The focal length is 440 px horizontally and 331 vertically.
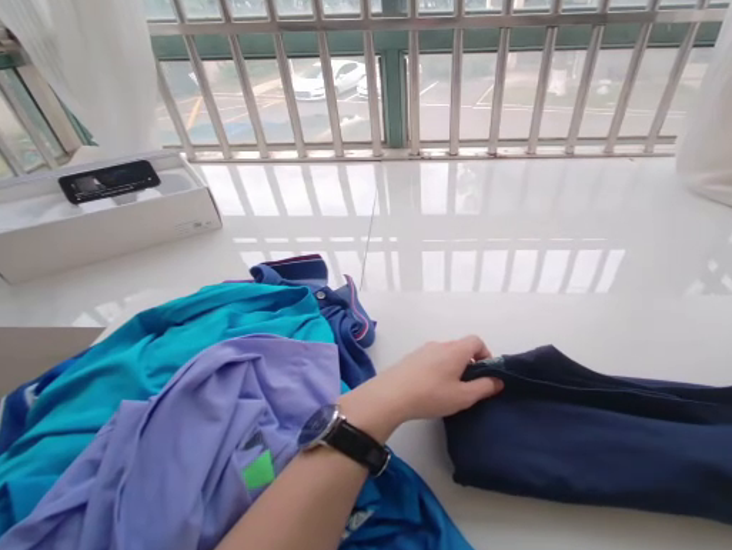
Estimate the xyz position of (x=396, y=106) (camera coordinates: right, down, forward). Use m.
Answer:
(0.076, -0.556, 1.028)

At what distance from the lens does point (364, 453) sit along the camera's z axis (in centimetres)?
34.6

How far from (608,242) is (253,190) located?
3.570 ft

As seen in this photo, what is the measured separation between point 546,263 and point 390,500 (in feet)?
4.08

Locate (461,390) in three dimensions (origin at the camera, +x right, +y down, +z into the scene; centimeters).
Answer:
(7.8, 11.8, 38.0)

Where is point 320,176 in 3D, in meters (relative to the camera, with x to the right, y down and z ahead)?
(-0.126, -0.365, 1.212)

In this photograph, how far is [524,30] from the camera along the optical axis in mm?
802

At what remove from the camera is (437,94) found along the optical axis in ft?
3.19

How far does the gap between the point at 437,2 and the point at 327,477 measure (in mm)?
1062

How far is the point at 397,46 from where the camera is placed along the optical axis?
0.88 metres

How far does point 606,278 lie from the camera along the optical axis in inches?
55.73

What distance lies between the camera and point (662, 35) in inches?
31.55

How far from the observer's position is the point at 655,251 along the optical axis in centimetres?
122.5

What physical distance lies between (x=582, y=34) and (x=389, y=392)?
0.99 meters

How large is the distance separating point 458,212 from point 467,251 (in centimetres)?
22.5

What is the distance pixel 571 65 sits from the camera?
0.85 meters

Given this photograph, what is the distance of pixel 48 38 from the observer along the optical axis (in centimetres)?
88.0

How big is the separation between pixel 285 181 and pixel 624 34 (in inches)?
37.89
